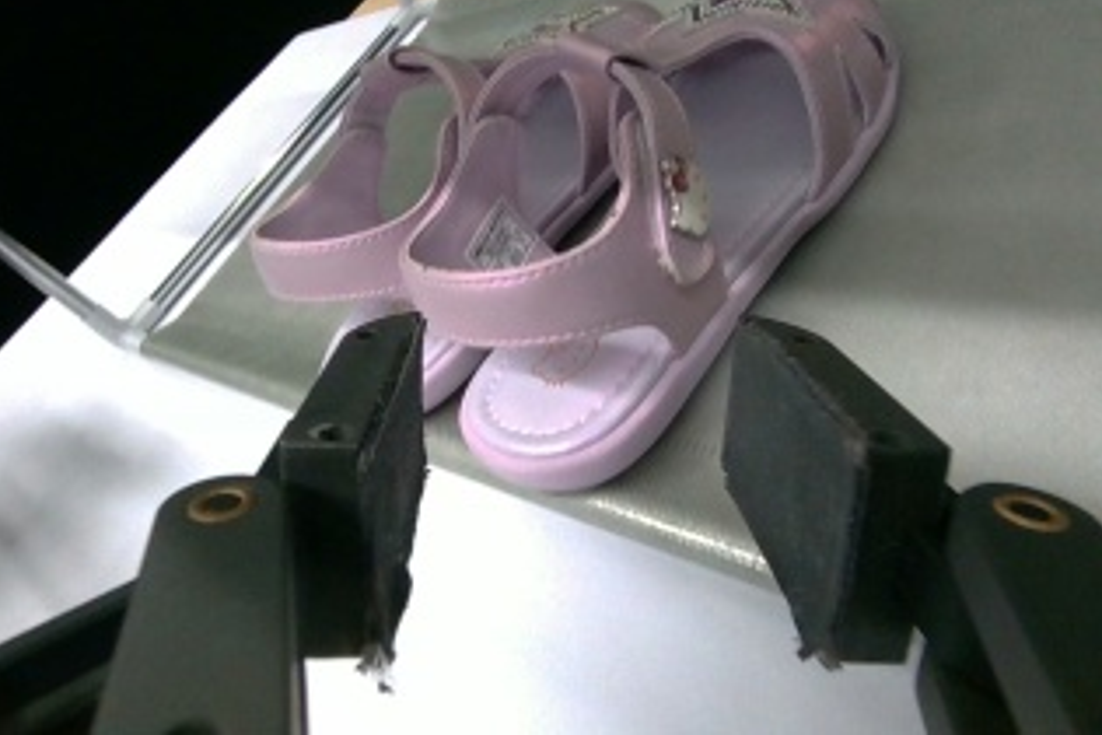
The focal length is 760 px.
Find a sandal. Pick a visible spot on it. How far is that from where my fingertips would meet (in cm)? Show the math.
Where the fingertips would meet: pixel (562, 358), depth: about 11.2 cm
Sandal: pixel (753, 85), depth: about 23.6 cm
Ahead = object depth - fingertip depth = 23.6 - 11.2 = 12.4 cm
Right of the fingertips: about 6.9 cm
Down from the fingertips: about -7.7 cm
Distance = sqrt(ahead^2 + right^2 + down^2) = sqrt(12.4^2 + 6.9^2 + (-7.7)^2) = 16.1 cm
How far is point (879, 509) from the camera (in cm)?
7.0
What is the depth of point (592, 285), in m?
0.142
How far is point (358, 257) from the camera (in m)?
0.187
